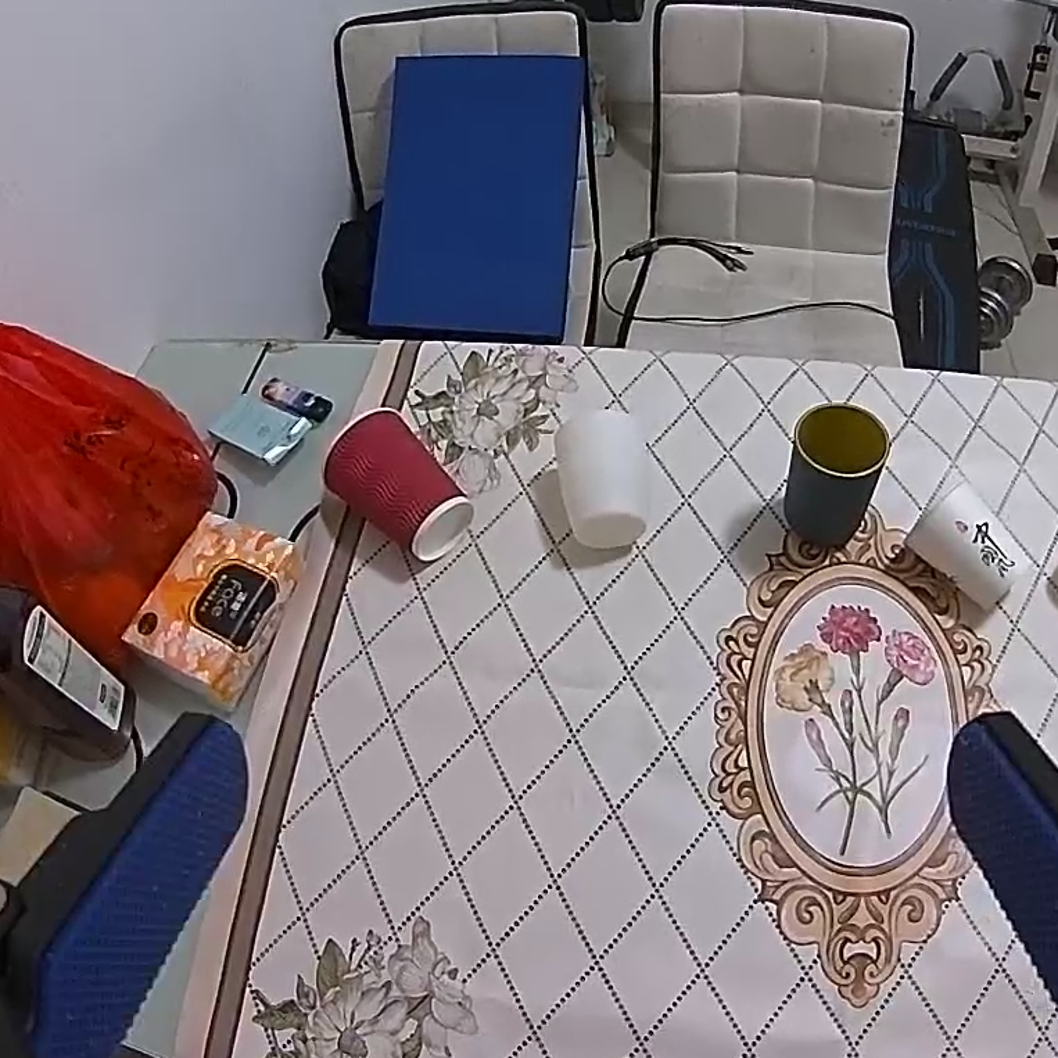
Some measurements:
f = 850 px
Before I do anything, I need to know how wide the red paper cup at pixel (383, 472) is. Roughly is fine. Tell me briefly.
=> 3 inches
How wide must the gripper open to fit around the white cup at pixel (599, 447)? Roughly is fine. Tell me briefly.
=> About 3 inches.
How long do you think the white cup at pixel (599, 447) is? Roughly is fine. Tell me briefly.
=> Best guess, 4 inches.
longest dimension the red paper cup at pixel (383, 472)
Roughly is fine. Tell me briefly.
=> About 5 inches, I think.
Straight-line distance, the red paper cup at pixel (383, 472) to the red plastic bag at pixel (68, 472)? Roughly is fine. Tell me briefly.
=> Straight line: 10 inches.
